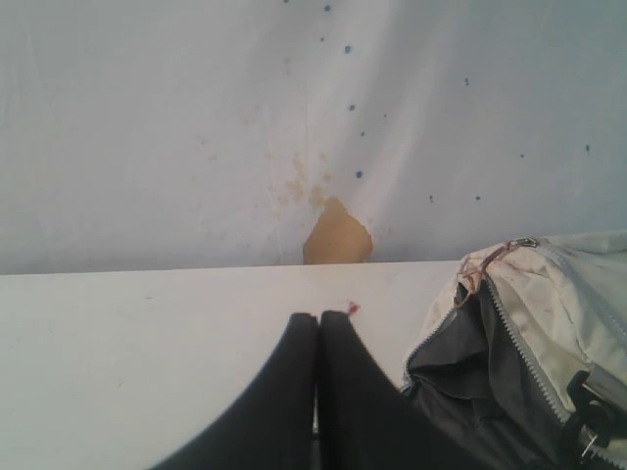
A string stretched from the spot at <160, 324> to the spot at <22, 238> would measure 38.8 cm.
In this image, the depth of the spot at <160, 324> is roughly 63.0 cm.
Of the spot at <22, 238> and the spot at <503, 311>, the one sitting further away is the spot at <22, 238>.
